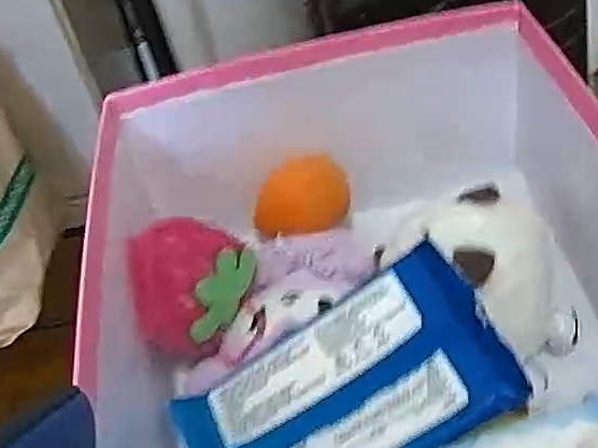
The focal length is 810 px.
Query: Which way would a fan aimed from the orange ball at the blue package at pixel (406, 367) push the air, left or right as seen by the camera?
Result: right
Query: Would the blue package be cut away before the middle if you cropped the photo bit by bit from its left side?
Result: no
Query: Turn the image upside down: which of the orange ball or the blue package would now appear lower?
Result: the orange ball
